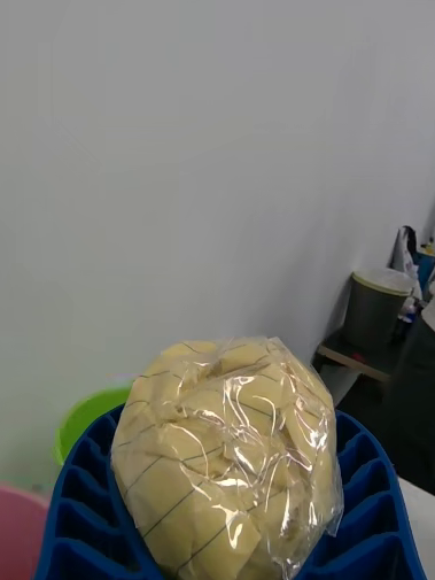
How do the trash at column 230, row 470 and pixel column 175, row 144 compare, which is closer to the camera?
trash at column 230, row 470
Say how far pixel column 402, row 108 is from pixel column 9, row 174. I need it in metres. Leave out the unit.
1.276
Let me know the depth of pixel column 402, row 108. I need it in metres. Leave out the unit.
1.306
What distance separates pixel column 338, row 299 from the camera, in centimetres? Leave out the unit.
148.4
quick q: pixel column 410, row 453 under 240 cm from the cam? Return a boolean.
true
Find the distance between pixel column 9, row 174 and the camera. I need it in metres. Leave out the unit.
0.356
